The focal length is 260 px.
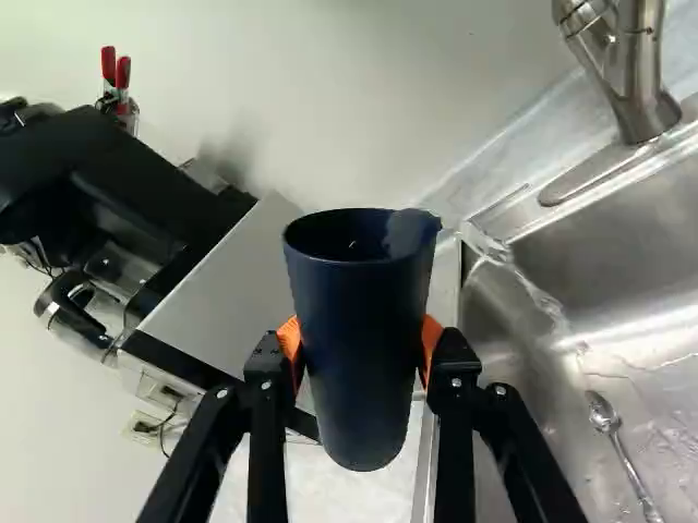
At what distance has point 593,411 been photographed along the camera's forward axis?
1.138ft

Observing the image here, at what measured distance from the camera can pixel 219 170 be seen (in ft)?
2.062

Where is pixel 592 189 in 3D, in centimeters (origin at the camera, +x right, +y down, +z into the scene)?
(29.0, -10.4, 31.9)

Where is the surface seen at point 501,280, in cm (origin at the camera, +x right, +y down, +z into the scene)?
(22.5, 1.3, 41.2)

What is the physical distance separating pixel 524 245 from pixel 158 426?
1.017 meters

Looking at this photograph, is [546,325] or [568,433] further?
[546,325]

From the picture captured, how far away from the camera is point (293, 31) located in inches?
15.74

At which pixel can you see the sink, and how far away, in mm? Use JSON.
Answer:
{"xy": [594, 245], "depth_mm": 343}

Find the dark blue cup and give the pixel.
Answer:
(362, 398)

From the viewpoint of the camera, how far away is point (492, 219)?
0.445m

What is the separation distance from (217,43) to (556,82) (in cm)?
53.8

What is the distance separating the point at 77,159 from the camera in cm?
37.2

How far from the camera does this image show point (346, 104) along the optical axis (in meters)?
0.453

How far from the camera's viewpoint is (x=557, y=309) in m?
0.414

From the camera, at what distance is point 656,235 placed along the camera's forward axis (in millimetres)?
309

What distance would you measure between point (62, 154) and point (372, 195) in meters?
0.499

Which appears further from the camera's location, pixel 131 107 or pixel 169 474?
pixel 131 107

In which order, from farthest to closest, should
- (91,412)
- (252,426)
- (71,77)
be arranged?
(91,412), (71,77), (252,426)

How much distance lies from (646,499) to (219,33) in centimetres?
86.7
